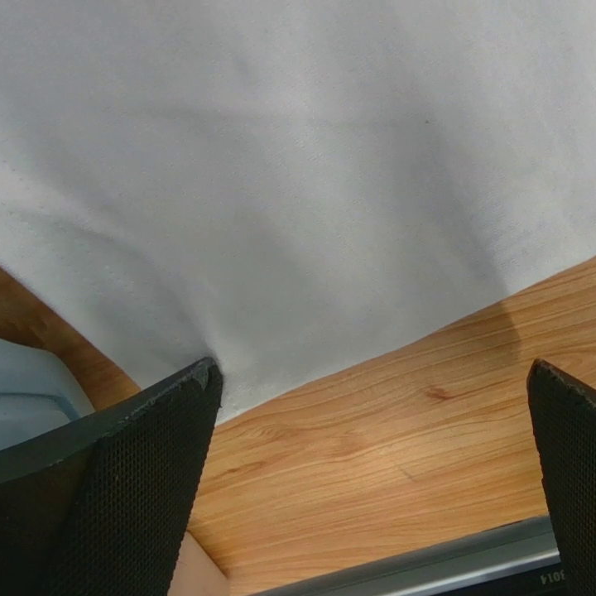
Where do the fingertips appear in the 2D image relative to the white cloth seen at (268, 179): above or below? Below
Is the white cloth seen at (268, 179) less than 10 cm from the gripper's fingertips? Yes
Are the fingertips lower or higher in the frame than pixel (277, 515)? Higher
